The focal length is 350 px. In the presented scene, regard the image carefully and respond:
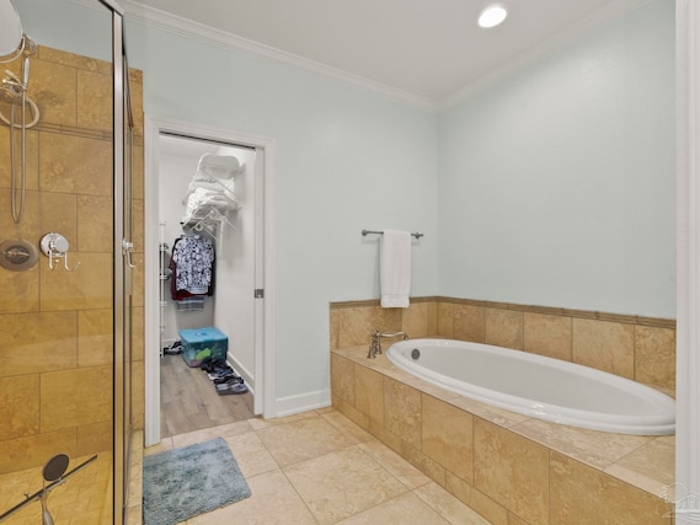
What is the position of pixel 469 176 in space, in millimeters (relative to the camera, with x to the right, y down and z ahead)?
(976, -710, 2956)

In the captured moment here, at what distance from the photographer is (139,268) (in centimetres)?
197

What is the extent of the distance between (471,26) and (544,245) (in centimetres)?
146

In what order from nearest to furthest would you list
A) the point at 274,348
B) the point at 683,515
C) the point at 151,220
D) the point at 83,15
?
the point at 683,515 → the point at 83,15 → the point at 151,220 → the point at 274,348

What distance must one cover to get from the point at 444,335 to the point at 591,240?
1364 mm

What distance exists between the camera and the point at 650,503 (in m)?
1.05

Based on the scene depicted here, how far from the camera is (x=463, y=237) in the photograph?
119 inches

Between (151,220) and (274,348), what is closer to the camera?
(151,220)

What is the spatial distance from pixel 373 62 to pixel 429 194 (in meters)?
1.19

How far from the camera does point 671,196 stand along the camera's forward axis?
1880 mm

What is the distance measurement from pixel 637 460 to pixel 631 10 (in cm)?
225

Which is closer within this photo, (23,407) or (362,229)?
(23,407)

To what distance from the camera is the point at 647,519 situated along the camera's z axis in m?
1.06

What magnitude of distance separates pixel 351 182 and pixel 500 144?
115 cm

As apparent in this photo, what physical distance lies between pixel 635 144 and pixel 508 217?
2.70 feet

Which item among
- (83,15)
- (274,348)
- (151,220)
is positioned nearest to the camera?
(83,15)

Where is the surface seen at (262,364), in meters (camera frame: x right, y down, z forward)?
(-0.61, 0.71, 2.42)

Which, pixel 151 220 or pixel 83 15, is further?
pixel 151 220

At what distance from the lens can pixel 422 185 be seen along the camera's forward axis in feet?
10.3

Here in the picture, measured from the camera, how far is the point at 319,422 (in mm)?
2385

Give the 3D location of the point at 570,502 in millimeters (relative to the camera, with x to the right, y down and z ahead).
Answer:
(744, 815, 1233)

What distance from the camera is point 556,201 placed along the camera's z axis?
7.77 ft

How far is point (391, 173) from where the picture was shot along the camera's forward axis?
297 cm
